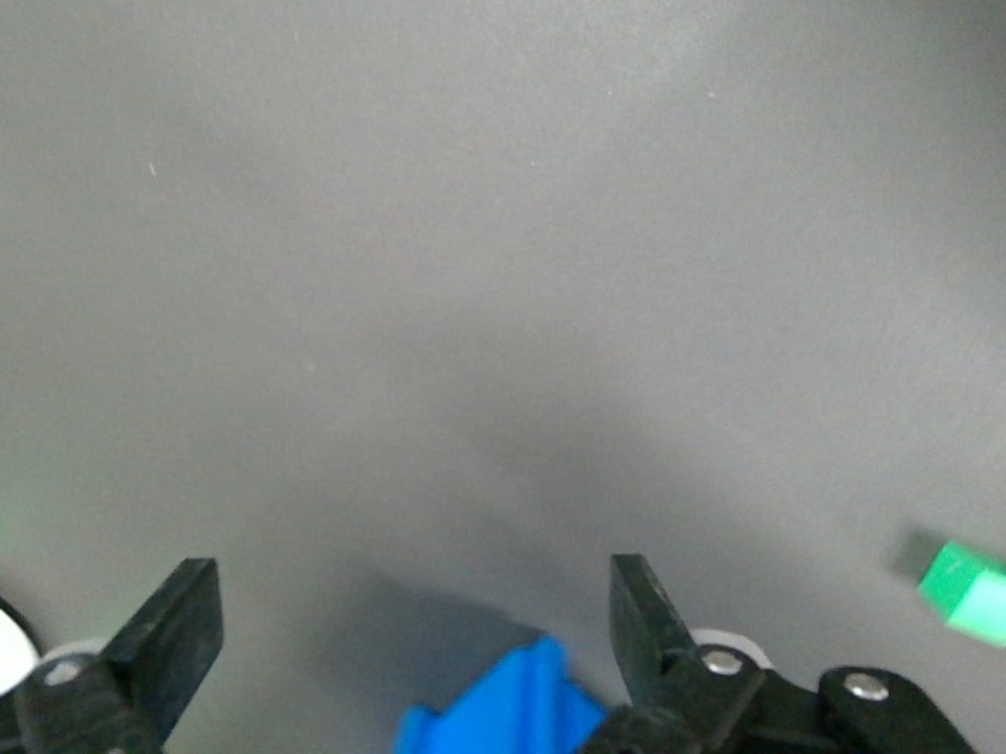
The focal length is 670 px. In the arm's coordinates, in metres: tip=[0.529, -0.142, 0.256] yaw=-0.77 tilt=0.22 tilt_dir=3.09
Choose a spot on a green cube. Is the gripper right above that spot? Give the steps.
Green cube: at (961, 585)
Going straight down, the gripper lands at: (511, 350)
Gap right in the image ≈ 0.261 m
Gap up in the image ≈ -0.128 m
Image right, in the arm's axes = (cos(yaw), sin(yaw)) = (cos(-0.77), sin(-0.77)) = (0.718, -0.696)
Image up, in the arm's axes = (-sin(yaw), cos(yaw)) = (0.696, 0.718)
Move = gap right · image right + gap up · image up = 0.261 · (0.718, -0.696) + (-0.128) · (0.696, 0.718) = (0.098, -0.274) m
Target = tip + move = (0.529, -0.142) + (0.098, -0.274) = (0.627, -0.416) m
Length of the move = √(0.098² + (-0.274)²) = 0.291 m
Lined up (within 0.02 m)? 0.291 ≥ 0.02, so no
